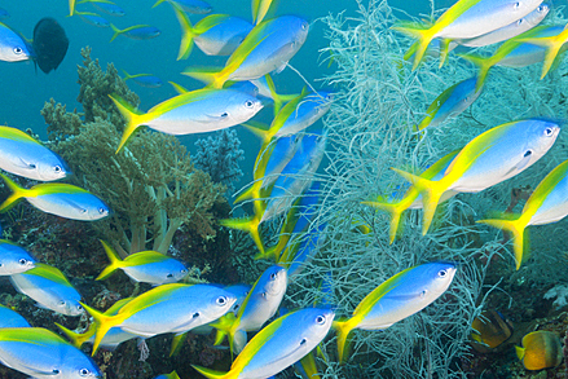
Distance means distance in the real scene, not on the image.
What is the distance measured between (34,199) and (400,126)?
271 cm

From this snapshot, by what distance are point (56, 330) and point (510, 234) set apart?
3.64m

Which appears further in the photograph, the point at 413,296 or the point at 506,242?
the point at 506,242

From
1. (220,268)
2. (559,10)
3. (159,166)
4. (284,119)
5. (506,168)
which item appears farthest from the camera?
(559,10)

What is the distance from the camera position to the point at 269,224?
4.85 meters

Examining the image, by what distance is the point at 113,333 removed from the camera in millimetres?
2998

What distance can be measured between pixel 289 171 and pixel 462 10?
5.08ft

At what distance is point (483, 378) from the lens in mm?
4553

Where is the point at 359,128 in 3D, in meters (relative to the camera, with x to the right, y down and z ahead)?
(0.58, -0.52, 4.20)

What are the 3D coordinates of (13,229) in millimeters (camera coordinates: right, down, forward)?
(-2491, 346, 4609)

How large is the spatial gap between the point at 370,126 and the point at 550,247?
2499 mm

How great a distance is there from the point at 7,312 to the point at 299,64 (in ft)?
152

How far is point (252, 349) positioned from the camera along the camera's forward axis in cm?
263

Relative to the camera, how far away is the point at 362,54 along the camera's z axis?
4.18 m

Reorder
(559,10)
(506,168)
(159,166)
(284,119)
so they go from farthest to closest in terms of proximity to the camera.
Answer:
(559,10), (159,166), (284,119), (506,168)

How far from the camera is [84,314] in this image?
3.59m

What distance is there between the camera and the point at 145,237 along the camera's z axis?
4.63 meters

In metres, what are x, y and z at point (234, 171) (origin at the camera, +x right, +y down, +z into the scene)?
(-0.72, -0.30, 7.24)

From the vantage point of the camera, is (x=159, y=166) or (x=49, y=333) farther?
(x=159, y=166)

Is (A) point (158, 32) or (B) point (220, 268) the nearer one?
(B) point (220, 268)

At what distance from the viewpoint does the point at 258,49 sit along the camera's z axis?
110 inches

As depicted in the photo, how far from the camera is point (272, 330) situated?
2.65 m

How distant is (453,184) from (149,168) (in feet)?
8.22
